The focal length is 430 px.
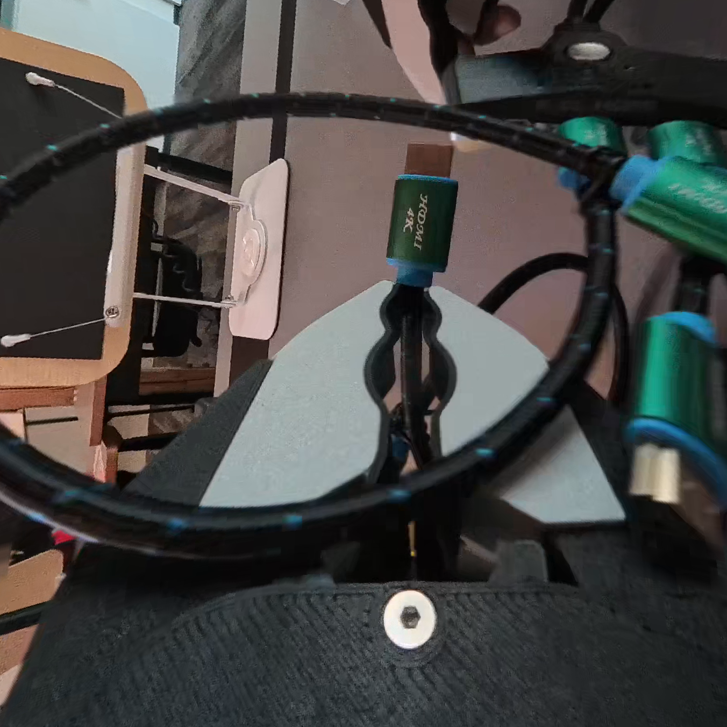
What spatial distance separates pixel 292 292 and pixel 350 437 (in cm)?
44.5

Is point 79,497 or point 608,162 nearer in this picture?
point 79,497

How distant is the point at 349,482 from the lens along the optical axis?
72mm

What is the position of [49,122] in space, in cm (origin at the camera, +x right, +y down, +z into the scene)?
(-30.6, -24.1, 44.8)

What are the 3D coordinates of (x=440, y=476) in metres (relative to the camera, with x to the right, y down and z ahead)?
(0.013, 0.017, 0.069)

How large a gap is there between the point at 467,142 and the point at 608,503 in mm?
238

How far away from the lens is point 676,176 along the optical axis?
8.0cm

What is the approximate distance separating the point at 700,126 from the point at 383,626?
12.4 cm

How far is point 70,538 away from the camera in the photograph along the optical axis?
1.83m

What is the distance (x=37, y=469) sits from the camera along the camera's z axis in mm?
68

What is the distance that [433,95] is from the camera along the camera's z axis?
17.0cm

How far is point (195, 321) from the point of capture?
2.07 meters

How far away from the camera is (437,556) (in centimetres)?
11.0

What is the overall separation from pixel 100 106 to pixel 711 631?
0.59 m

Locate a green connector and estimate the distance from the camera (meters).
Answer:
(421, 224), 0.122 meters

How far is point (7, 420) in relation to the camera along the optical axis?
8.276 ft
